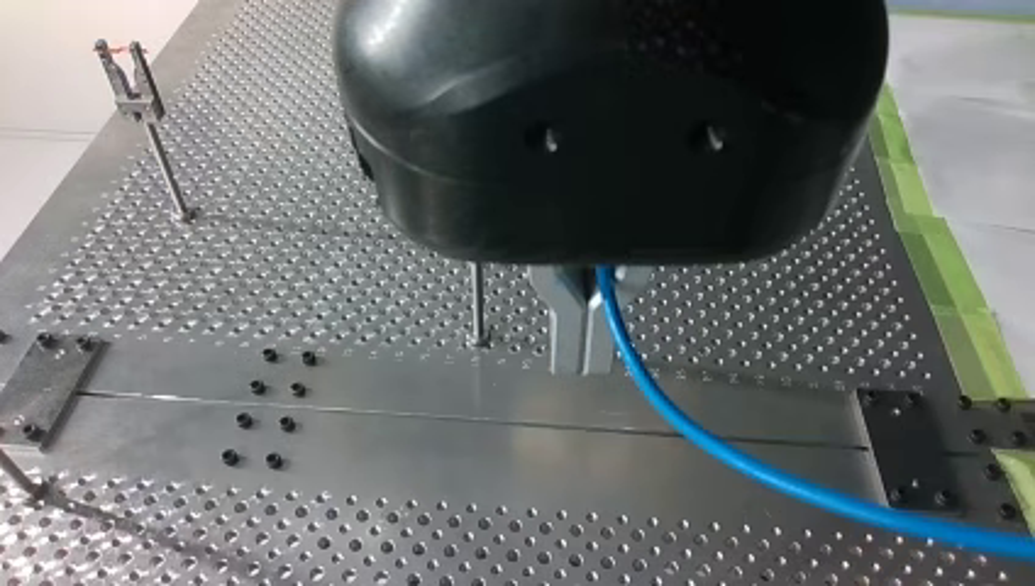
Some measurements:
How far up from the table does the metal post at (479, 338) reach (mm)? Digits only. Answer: 71
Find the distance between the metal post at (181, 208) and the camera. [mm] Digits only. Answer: 670
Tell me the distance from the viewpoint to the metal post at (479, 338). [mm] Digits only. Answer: 586
